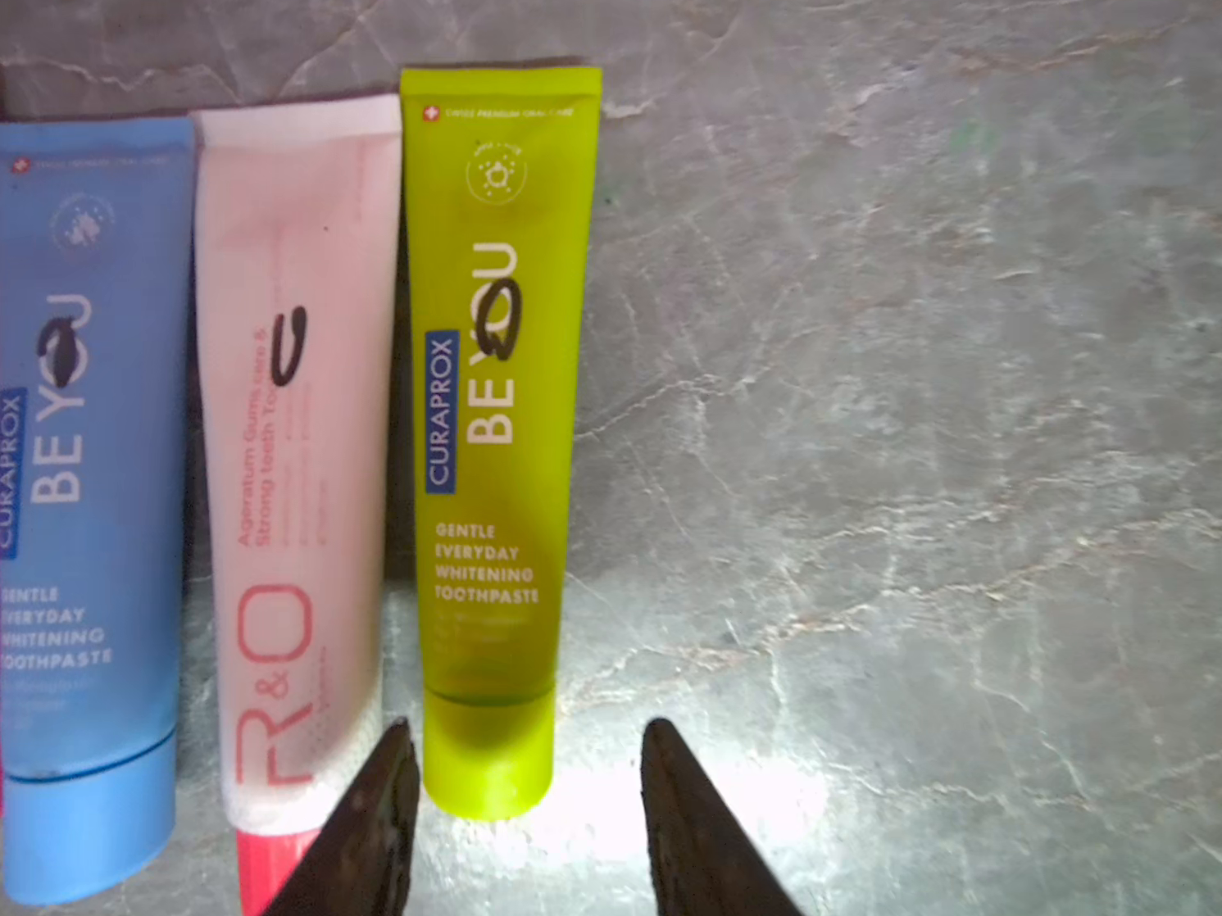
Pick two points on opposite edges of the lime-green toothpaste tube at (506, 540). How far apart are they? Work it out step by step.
Physical span ≈ 15.2 cm
Edge pixels: (501, 69), (509, 817)
Span in pixels = sqrt((509 - 501)^2 + (817 - 69)^2) = 748 px
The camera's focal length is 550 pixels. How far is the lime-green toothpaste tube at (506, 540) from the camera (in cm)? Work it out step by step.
Distance = focal length * physical span / span in pixels = 550 * 15.2 / 748 = 11.2 cm
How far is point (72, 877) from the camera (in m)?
0.104
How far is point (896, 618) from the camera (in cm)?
14.2
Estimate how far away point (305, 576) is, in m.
0.109
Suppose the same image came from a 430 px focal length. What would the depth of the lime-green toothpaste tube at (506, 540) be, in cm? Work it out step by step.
Distance = focal length * physical span / span in pixels = 430 * 15.2 / 748 = 8.7 cm
